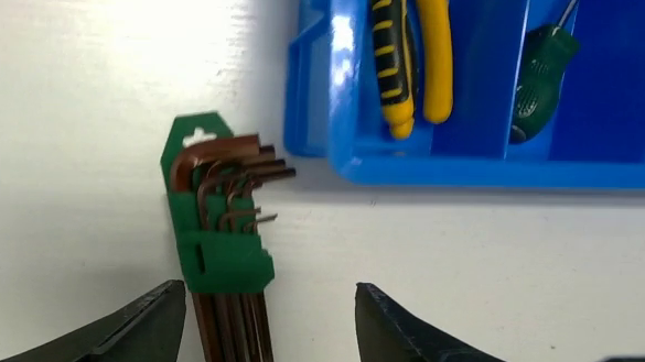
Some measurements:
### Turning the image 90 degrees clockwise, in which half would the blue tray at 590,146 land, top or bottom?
bottom

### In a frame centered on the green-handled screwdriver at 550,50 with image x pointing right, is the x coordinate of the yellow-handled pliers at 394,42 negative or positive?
negative

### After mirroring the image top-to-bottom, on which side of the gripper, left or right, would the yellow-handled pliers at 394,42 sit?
right

